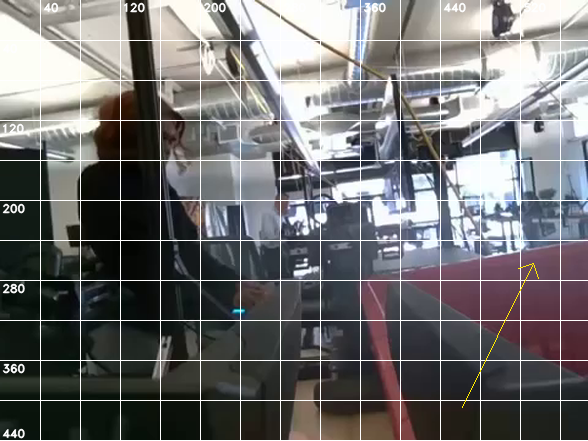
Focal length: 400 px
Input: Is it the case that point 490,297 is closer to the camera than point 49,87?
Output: yes
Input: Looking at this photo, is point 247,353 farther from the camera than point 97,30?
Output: no
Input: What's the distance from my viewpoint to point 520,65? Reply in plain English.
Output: I'd say 4.00 m.
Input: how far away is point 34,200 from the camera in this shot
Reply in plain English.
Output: The camera is 2.16 m from point 34,200.
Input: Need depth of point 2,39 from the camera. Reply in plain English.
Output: It's 3.32 m away.
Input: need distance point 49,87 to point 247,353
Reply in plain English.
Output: ~4.85 m
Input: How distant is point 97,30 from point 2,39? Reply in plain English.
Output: Estimated: 0.74 m.
